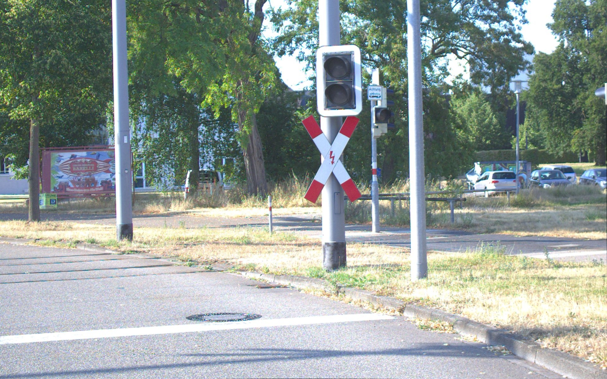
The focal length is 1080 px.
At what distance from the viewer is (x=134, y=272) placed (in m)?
17.0

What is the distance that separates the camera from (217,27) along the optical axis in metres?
31.2

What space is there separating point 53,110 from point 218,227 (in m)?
5.44

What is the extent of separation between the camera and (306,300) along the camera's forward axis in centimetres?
1306

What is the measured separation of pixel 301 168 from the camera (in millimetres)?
46460

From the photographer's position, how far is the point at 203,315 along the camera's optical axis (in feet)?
37.9

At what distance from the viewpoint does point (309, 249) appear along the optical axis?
875 inches

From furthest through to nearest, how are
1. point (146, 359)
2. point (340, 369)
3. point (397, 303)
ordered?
point (397, 303)
point (146, 359)
point (340, 369)

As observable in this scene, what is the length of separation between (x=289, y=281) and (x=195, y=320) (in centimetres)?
367

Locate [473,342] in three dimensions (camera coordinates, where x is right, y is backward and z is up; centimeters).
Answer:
(151, -952, -137)

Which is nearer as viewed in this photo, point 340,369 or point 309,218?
point 340,369

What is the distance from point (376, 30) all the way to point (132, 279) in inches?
1072

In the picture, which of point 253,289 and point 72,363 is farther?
point 253,289

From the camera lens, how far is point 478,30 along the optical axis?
43.1 metres

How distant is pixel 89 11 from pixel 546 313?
743 inches

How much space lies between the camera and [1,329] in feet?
35.2

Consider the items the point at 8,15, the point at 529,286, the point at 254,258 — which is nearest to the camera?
the point at 529,286

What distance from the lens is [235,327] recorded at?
35.1 feet

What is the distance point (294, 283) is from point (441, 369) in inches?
257

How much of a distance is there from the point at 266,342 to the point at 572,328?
267cm

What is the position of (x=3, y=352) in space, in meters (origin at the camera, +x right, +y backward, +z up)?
(-2.56, -9.32, -1.43)

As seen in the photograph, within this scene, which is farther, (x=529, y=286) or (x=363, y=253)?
(x=363, y=253)

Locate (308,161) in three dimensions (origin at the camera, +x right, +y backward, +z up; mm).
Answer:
(293, -47332, 1047)
